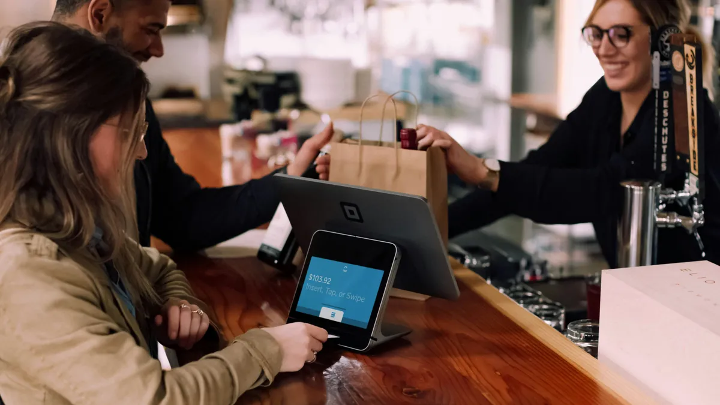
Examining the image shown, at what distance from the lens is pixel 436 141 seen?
5.06ft

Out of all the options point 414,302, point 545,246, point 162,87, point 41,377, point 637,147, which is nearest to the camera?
point 41,377

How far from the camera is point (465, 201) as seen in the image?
2314 millimetres

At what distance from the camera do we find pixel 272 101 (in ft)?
15.1

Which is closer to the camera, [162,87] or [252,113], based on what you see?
[252,113]

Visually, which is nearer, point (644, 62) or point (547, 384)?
point (547, 384)

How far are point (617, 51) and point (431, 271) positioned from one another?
0.98 metres

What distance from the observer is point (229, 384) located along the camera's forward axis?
1.06m

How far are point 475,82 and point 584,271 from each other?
2435 millimetres

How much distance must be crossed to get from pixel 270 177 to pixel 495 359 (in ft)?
2.74

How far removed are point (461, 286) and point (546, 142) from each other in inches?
36.2

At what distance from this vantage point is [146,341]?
50.1 inches

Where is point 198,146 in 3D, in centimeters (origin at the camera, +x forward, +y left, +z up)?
(379, 81, 28)

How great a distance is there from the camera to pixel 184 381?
39.6 inches

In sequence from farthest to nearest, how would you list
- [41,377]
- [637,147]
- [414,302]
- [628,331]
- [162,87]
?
1. [162,87]
2. [637,147]
3. [414,302]
4. [628,331]
5. [41,377]

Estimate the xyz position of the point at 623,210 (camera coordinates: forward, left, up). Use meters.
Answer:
(1.58, -0.55, -0.02)

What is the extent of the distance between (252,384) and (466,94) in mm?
5288

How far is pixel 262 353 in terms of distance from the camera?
3.69 feet

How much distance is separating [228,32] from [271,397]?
537cm

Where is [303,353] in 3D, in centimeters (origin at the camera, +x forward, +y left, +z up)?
(117, 9, -23)

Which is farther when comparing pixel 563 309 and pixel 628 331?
pixel 563 309

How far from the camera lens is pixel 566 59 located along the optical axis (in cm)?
511

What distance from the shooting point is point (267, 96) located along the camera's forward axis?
4.61 metres
